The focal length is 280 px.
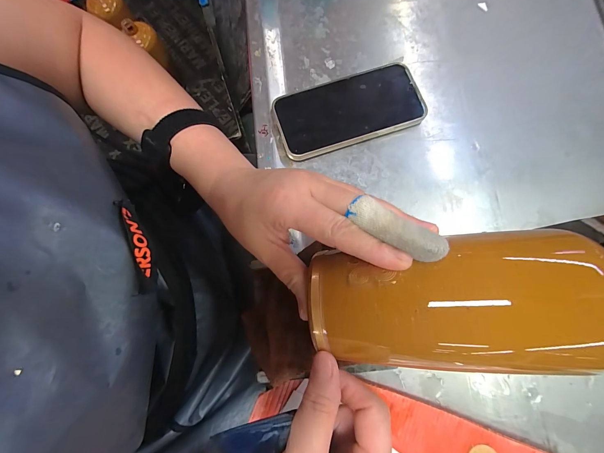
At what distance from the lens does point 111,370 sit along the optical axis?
161mm

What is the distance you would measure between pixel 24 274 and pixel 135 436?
0.132 m

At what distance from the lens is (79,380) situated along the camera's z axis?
0.148 metres

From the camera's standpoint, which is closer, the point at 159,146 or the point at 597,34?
the point at 159,146

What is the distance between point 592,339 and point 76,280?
27.9 centimetres

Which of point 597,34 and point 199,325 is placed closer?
point 199,325

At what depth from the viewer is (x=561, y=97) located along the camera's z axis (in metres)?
0.315

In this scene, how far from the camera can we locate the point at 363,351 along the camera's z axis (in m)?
0.181

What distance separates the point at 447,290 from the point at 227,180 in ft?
0.560

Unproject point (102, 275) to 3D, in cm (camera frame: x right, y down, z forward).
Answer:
(-11.8, 2.9, 16.4)

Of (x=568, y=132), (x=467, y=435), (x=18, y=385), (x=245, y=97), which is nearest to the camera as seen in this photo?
(x=18, y=385)

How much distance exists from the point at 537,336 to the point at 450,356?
0.151ft

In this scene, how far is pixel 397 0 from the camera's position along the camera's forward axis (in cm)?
34.8

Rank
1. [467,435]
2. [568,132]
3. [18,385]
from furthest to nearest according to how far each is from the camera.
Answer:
[568,132] → [467,435] → [18,385]

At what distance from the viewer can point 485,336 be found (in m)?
0.162

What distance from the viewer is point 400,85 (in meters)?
0.310

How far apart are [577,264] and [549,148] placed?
22.1 centimetres

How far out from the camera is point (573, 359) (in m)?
0.153

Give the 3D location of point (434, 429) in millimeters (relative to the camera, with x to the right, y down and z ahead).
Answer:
(110, 170, 238)

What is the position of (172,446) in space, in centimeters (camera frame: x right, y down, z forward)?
(-13.4, 22.8, 28.9)

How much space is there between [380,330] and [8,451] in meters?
0.190

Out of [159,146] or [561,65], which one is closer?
[159,146]

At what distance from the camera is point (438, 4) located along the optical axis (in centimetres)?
34.9
